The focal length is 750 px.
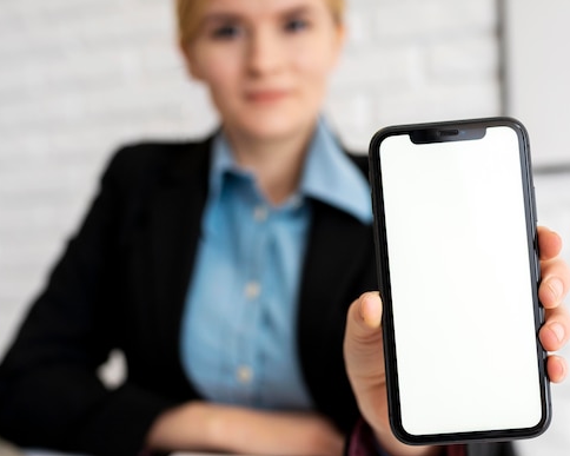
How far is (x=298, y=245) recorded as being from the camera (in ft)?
2.76

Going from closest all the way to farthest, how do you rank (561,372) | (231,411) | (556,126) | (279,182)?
1. (561,372)
2. (231,411)
3. (279,182)
4. (556,126)

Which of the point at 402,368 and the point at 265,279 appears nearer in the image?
the point at 402,368

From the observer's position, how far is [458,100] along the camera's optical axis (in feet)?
3.97

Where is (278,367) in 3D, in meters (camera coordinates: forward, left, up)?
(0.81, 0.01, -0.15)

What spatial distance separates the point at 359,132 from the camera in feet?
4.23

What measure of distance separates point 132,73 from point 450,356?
115cm

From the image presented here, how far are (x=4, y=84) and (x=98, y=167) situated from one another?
0.28m

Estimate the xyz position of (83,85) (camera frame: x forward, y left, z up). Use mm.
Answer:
(1482, 396, 279)

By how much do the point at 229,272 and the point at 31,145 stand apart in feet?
2.81

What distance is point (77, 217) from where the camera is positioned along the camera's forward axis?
1.52 meters

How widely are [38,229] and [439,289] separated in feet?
4.21

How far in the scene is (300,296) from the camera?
79cm

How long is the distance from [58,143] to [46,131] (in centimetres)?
4

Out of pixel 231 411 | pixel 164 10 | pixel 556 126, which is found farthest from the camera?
pixel 164 10

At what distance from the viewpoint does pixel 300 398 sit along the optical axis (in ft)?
2.64

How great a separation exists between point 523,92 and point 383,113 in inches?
9.0

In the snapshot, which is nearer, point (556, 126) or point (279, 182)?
point (279, 182)

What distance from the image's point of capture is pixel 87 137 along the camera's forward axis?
1492 millimetres

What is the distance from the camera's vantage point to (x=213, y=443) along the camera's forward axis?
72cm

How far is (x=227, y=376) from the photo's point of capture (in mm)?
832

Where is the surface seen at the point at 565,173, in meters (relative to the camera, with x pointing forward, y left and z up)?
(1.15, -0.43, 0.08)

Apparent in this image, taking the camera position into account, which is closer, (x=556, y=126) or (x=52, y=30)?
(x=556, y=126)
